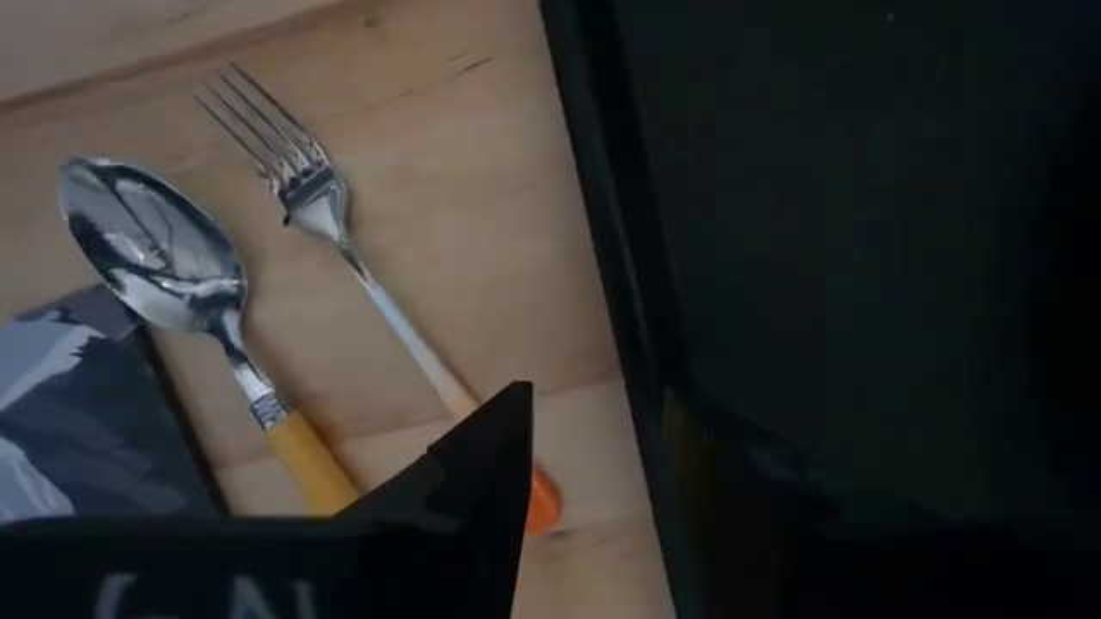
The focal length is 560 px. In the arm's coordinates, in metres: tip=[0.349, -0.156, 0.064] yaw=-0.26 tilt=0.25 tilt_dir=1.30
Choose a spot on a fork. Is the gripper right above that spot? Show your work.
Fork: pixel (338, 241)
Going straight down, the gripper lands at: (587, 354)
Gap right in the image ≈ -0.078 m
Gap up in the image ≈ 0.035 m
Image right, in the arm's axes = (cos(yaw), sin(yaw)) = (cos(-0.26), sin(-0.26)) = (0.966, -0.257)
Image up, in the arm's axes = (-sin(yaw), cos(yaw)) = (0.257, 0.966)
Move = gap right × image right + gap up × image up = -0.078 × (0.966, -0.257) + 0.035 × (0.257, 0.966) = (-0.066, 0.054) m
New position = tip + move = (0.349, -0.156) + (-0.066, 0.054) = (0.283, -0.102) m
Distance to move = √((-0.066)² + 0.054²) = 0.085 m
Lined up (within 0.02 m)? 0.085 ≥ 0.02, so no
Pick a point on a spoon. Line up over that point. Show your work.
Spoon: pixel (164, 260)
Going straight down, the gripper lands at: (587, 354)
Gap right in the image ≈ -0.131 m
Gap up in the image ≈ 0.029 m
Image right, in the arm's axes = (cos(yaw), sin(yaw)) = (cos(-0.26), sin(-0.26)) = (0.966, -0.257)
Image up, in the arm's axes = (-sin(yaw), cos(yaw)) = (0.257, 0.966)
Move = gap right × image right + gap up × image up = -0.131 × (0.966, -0.257) + 0.029 × (0.257, 0.966) = (-0.119, 0.062) m
New position = tip + move = (0.349, -0.156) + (-0.119, 0.062) = (0.230, -0.094) m
Distance to move = √((-0.119)² + 0.062²) = 0.134 m
Already lined up (within 0.02 m)? 0.134 ≥ 0.02, so no
